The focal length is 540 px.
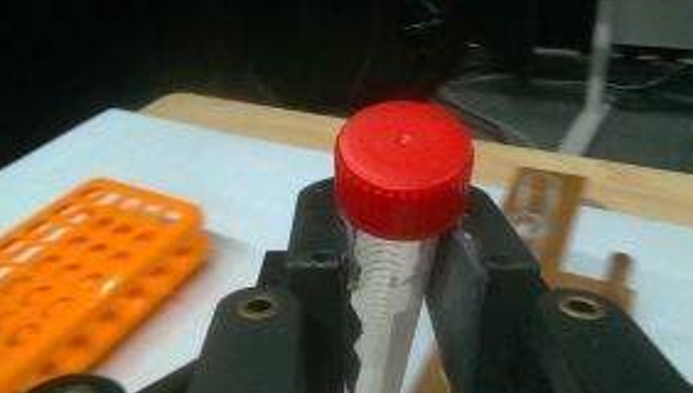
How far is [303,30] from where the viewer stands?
1601 millimetres

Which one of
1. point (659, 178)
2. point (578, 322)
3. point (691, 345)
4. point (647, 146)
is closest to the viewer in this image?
point (578, 322)

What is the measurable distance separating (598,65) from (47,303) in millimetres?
1632

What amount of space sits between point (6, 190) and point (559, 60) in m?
2.016

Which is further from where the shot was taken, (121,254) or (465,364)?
(121,254)

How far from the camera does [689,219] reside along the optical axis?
15.50 inches

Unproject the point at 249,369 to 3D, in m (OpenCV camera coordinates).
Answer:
(-0.011, 0.019, 0.059)

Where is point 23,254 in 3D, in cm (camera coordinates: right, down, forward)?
(-21.8, 3.9, 35.5)

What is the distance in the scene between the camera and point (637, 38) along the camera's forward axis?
5.054ft

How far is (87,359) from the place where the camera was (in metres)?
0.309

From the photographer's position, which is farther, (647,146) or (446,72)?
(446,72)

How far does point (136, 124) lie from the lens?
61.9 cm

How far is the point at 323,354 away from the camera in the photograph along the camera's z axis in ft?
0.264

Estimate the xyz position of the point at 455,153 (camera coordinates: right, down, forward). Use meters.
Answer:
(0.017, -0.007, 0.085)

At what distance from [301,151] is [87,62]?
965 mm

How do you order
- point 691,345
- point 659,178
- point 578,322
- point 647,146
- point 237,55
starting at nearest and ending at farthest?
point 578,322 → point 691,345 → point 659,178 → point 647,146 → point 237,55

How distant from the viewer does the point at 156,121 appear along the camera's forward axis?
61.7cm

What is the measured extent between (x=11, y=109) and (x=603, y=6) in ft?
4.929

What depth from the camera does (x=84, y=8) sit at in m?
1.219

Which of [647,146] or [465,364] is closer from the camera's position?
[465,364]

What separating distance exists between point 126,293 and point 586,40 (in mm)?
2102

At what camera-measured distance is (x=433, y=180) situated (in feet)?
0.262

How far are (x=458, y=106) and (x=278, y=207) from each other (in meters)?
1.558
